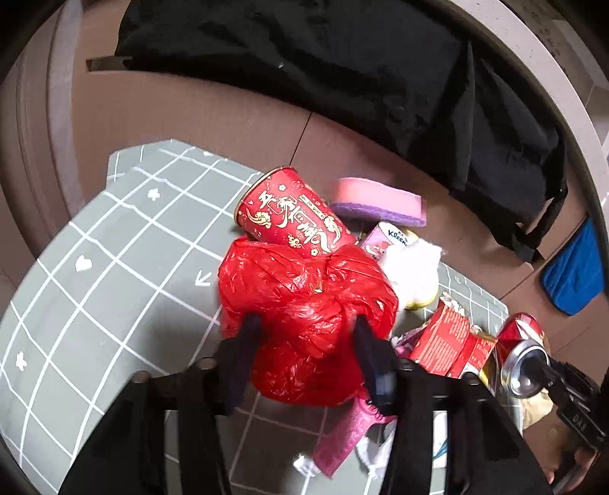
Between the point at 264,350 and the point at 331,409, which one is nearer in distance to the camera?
the point at 264,350

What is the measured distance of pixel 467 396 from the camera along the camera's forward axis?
2.12 inches

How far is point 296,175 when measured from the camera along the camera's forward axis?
17.5cm

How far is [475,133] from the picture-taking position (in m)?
0.169

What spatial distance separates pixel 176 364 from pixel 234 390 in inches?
3.11

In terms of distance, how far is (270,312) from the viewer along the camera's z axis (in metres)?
0.107

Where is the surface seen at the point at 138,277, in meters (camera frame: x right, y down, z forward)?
(-0.122, 0.015, 0.139)

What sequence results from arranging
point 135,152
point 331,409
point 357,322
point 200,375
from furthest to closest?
point 135,152
point 331,409
point 357,322
point 200,375

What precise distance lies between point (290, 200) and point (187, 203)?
11.0cm

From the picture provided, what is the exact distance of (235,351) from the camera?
0.261 ft

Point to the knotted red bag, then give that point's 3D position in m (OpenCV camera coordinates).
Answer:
(305, 312), at (0.000, 0.025, 0.103)

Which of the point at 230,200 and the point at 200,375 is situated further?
the point at 230,200

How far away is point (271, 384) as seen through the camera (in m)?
0.103

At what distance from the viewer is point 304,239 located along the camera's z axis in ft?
0.506

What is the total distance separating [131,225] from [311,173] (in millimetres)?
203

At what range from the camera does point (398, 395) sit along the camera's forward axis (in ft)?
0.216

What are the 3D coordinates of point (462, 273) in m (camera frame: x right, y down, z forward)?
(0.249, 0.025, 0.310)

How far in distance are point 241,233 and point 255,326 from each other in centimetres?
12.0
